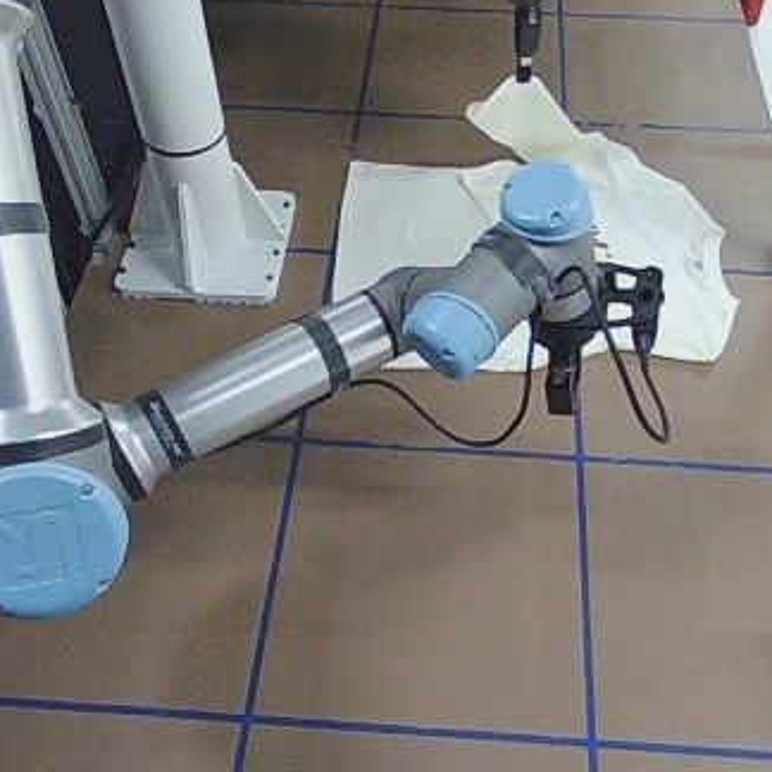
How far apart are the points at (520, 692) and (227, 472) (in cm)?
49.7
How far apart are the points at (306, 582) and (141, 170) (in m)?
0.718
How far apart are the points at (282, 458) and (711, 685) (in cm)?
63.1
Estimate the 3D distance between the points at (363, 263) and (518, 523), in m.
0.546
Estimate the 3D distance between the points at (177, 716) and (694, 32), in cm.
173.0
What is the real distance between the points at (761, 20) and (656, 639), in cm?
171.4
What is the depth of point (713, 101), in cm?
173.7
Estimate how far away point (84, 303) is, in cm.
140.0
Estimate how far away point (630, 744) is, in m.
1.003
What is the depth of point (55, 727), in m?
1.010
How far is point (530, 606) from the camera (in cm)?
110.4
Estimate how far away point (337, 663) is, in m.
1.060
